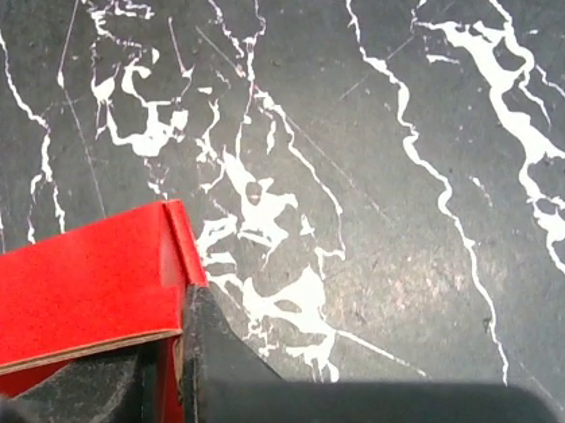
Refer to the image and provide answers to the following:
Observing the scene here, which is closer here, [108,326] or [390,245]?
[108,326]

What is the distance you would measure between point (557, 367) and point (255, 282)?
0.327ft

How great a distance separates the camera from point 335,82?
0.743 feet

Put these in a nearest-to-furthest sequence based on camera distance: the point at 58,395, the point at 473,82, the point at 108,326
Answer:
the point at 58,395 → the point at 108,326 → the point at 473,82

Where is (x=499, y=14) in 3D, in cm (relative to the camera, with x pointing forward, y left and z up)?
(23.5, -8.1, 7.4)

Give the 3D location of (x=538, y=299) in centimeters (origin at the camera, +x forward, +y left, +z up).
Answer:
(20.2, -8.3, -2.9)

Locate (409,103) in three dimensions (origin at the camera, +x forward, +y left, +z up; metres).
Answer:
(0.224, -0.045, 0.040)

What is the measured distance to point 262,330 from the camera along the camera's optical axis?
19.8cm

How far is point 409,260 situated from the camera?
20.6 centimetres

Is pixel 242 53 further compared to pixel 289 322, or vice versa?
pixel 242 53

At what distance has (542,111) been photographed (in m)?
0.222

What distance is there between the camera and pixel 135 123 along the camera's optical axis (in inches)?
8.74

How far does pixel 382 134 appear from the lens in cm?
22.0

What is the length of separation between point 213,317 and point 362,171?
11.3cm

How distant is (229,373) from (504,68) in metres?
0.183

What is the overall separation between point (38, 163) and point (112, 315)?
0.422ft

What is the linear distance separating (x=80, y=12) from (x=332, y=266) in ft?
0.483

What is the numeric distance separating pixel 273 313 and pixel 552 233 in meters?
0.097

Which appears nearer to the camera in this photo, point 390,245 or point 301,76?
point 390,245

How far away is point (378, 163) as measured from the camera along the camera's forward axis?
216mm

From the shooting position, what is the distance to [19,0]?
0.786ft

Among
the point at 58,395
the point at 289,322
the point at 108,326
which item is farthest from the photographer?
the point at 289,322

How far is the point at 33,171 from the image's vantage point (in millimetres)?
216
